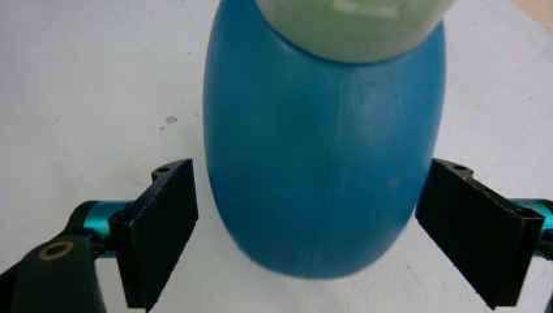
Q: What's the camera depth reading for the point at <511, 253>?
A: The point at <511, 253> sits about 0.065 m away.
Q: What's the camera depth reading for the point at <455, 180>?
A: It's 0.084 m away.
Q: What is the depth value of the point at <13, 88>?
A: It's about 0.232 m away.
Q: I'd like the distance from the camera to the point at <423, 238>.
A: The depth is 0.207 m.
